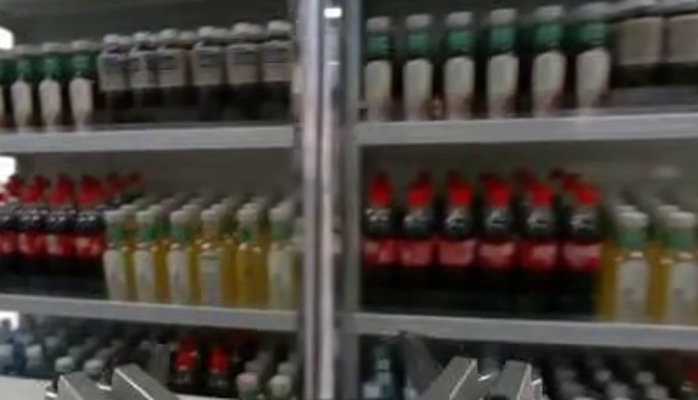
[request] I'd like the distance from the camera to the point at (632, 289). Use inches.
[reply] 41.5 inches
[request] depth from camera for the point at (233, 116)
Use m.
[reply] 1.161 meters
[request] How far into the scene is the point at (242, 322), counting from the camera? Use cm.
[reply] 110.8 centimeters
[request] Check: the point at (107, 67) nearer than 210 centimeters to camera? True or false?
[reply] True
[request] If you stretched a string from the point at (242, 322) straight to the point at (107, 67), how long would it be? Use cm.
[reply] 59.3 centimeters
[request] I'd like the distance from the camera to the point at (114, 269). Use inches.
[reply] 45.7 inches
